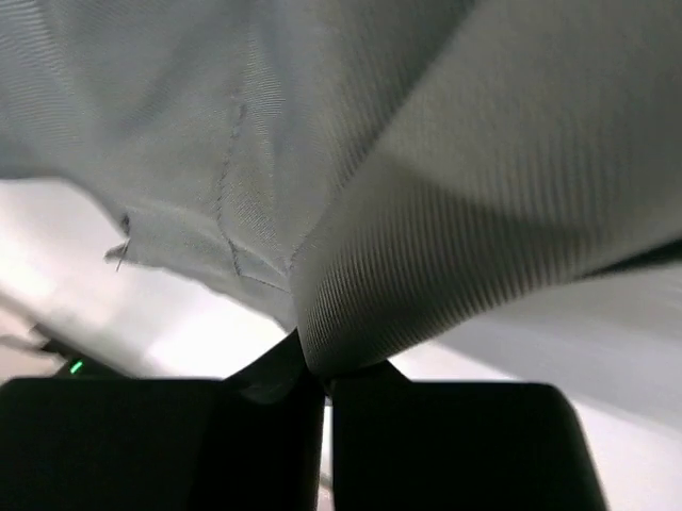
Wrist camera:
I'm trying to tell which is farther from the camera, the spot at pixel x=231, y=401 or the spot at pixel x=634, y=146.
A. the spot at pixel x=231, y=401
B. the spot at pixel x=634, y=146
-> B. the spot at pixel x=634, y=146
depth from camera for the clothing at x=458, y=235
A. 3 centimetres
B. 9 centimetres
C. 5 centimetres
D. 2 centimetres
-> B. 9 centimetres
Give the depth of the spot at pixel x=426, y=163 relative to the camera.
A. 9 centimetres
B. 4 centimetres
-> A. 9 centimetres
